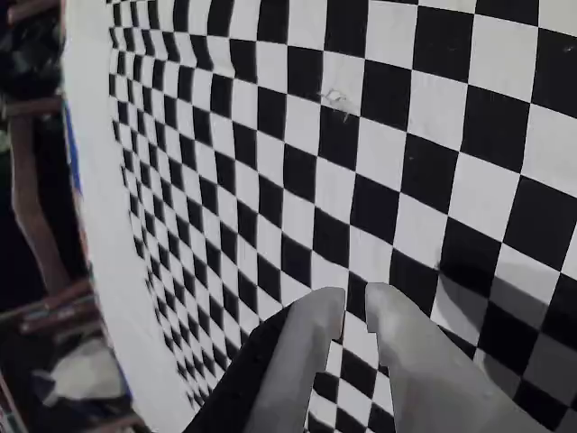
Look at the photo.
Q: What's the camera's distance to pixel (116, 63) (millimeters)? No need to be exact. Answer in JSON.
A: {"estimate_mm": 343}
Q: Distance from pixel (311, 23) to pixel (214, 169) (millimeters)? No need to be exact. Answer in JSON.
A: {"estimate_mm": 110}
Q: What's the z-distance of pixel (214, 169) from the camera (millimeters)? No need to be exact. Answer in JSON.
A: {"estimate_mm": 254}
Q: distance from camera to pixel (108, 80) (millimeters)? No need to be exact. Answer in JSON.
A: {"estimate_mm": 365}
